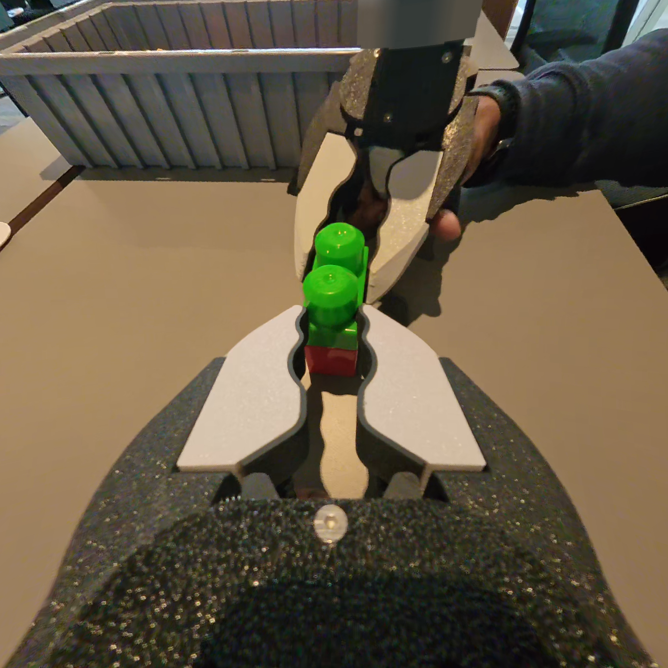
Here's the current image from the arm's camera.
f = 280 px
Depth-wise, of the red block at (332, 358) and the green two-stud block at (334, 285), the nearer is the green two-stud block.
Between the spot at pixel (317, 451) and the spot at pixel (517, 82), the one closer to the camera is the spot at pixel (317, 451).
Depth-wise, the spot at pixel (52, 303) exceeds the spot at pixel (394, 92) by 6.7 cm.
